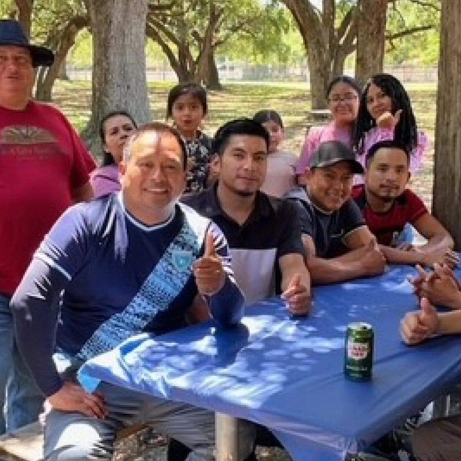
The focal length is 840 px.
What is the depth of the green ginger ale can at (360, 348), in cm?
257.0
